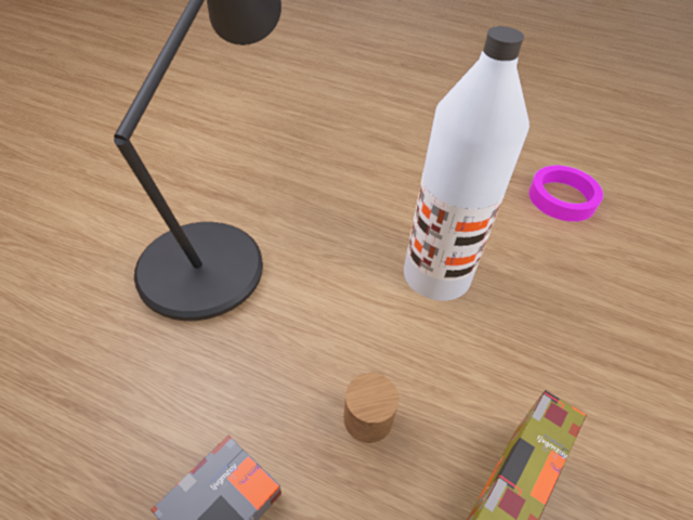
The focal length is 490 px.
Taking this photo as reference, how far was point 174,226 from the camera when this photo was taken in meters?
0.523

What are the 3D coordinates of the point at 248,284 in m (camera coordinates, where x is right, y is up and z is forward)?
(-0.118, -0.029, 0.596)

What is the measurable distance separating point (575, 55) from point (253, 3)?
0.799m

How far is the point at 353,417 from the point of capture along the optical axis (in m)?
0.465

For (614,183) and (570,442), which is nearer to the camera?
(570,442)

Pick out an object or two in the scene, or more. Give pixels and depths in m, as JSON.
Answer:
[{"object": "box", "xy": [221, 489], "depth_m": 0.435}, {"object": "cylinder", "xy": [370, 407], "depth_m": 0.466}, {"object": "bottle", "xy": [467, 169], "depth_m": 0.464}]

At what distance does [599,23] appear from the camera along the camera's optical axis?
118.4cm

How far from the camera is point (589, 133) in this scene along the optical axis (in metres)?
0.873

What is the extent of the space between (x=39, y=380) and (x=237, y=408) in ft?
0.699

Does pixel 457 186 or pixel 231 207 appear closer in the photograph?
pixel 457 186

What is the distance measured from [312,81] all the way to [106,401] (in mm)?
678

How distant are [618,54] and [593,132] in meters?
0.340

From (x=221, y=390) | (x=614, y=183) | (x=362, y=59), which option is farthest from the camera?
(x=362, y=59)

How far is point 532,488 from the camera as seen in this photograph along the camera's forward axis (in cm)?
39.1

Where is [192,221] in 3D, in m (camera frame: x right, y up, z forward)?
(-0.214, 0.053, 0.686)

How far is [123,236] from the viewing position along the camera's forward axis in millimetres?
662

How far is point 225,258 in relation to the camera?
0.621 meters

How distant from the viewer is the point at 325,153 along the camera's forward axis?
801 mm
